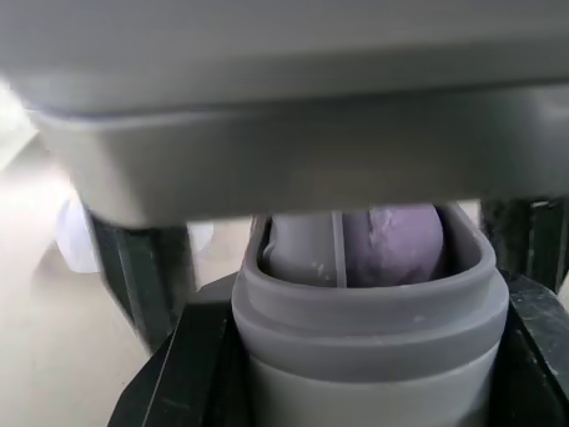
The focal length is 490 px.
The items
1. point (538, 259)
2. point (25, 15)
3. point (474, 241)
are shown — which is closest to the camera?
point (25, 15)

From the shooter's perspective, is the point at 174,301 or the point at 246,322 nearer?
the point at 246,322

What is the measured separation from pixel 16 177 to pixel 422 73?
0.31 m

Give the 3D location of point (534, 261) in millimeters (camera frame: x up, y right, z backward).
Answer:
(-9, 47, -89)

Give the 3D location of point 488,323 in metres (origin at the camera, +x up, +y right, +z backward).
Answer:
(-0.014, 0.026, -0.060)

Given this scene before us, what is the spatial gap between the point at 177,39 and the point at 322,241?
0.03 m

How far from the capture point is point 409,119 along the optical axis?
5.3cm

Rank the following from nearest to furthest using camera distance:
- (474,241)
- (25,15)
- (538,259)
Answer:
1. (25,15)
2. (474,241)
3. (538,259)

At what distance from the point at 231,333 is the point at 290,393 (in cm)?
1.2

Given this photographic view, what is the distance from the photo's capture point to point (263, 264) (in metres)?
0.07

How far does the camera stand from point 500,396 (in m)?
0.07

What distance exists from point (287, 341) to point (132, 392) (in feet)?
0.07

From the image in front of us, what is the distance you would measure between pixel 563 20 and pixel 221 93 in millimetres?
35

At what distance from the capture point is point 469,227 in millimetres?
68

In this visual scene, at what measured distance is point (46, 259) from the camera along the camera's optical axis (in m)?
0.23

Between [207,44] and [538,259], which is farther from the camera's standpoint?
[538,259]

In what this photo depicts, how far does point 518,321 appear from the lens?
0.06m

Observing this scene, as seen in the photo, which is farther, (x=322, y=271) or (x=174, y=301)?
(x=174, y=301)

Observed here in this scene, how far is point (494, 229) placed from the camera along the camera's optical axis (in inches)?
3.74

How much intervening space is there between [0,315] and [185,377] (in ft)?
0.59

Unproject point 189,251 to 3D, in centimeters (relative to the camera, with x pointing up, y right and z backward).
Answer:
(-0.8, -1.9, -9.8)

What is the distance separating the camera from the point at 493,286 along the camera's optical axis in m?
0.06

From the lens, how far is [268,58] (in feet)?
0.16
